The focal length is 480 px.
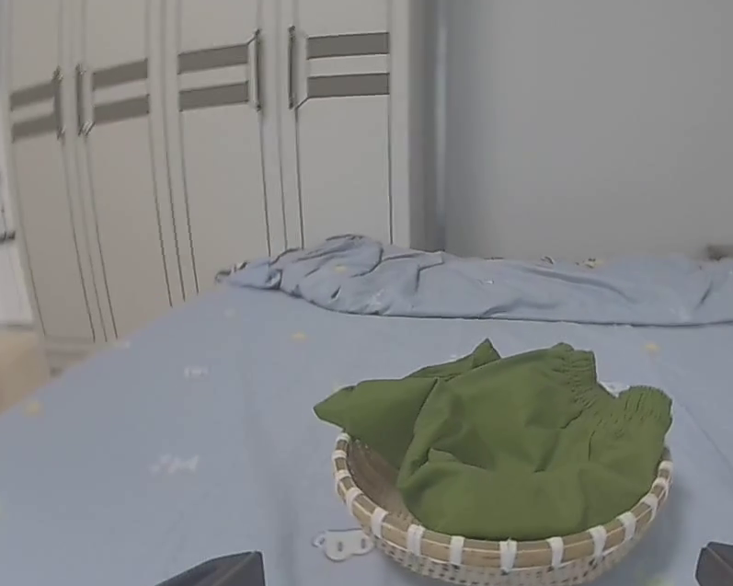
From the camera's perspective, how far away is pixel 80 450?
51.6 centimetres

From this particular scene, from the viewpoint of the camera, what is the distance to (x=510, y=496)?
27.2 centimetres

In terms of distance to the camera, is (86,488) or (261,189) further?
(261,189)

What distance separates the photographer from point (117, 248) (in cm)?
167.6

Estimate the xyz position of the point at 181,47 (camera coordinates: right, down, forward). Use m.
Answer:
(-0.613, -0.775, 1.436)

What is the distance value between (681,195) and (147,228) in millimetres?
2047

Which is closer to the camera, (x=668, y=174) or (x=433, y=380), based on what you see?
(x=433, y=380)

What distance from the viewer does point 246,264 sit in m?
1.323

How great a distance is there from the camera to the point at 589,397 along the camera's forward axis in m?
0.393

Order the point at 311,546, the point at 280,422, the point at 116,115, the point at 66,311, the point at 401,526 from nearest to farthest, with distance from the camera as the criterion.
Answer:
1. the point at 401,526
2. the point at 311,546
3. the point at 280,422
4. the point at 116,115
5. the point at 66,311

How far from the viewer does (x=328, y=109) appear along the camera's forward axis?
1.396m

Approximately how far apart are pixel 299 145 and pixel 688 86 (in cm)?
152.3

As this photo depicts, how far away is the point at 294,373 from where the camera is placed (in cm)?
69.7

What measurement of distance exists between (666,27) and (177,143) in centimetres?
186.0

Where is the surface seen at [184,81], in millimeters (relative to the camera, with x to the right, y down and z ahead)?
(-599, -669, 1463)

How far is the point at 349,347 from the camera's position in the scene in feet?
2.585

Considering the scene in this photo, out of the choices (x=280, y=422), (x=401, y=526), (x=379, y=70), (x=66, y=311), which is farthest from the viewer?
(x=66, y=311)

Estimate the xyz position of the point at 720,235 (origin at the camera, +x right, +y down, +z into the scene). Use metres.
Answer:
(1.482, -0.272, 1.657)

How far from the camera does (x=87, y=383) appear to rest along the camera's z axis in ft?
2.296

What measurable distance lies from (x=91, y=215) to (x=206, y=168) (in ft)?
1.698

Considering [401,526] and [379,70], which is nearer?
[401,526]

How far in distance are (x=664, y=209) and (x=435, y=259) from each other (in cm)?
121.9

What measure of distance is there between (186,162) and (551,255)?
1404 millimetres
